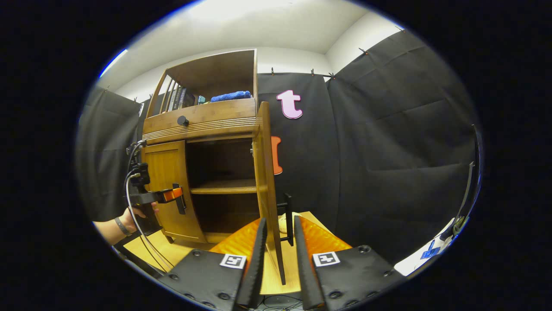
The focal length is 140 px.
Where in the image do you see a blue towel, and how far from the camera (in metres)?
(230, 96), 0.515 metres

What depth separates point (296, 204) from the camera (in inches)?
40.79

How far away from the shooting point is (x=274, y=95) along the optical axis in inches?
41.43

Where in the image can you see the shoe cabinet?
(202, 164)

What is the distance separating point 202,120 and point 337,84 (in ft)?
3.96

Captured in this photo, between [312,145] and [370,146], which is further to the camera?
[312,145]

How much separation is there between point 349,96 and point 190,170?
125.2cm

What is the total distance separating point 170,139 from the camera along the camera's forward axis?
44.8cm

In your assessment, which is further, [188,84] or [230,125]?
[188,84]

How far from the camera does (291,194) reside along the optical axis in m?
1.03

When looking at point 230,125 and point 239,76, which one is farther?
point 239,76

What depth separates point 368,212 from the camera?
0.77 meters

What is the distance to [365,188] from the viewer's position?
83.1cm

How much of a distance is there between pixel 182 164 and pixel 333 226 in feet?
4.06

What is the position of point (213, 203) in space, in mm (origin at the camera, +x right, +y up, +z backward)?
(-440, -346, -838)

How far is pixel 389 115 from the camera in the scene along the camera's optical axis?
631 millimetres

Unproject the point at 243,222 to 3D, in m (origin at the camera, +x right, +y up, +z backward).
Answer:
(-0.199, -0.424, -0.724)

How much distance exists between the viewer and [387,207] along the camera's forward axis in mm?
631

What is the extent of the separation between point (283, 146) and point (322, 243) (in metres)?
0.97
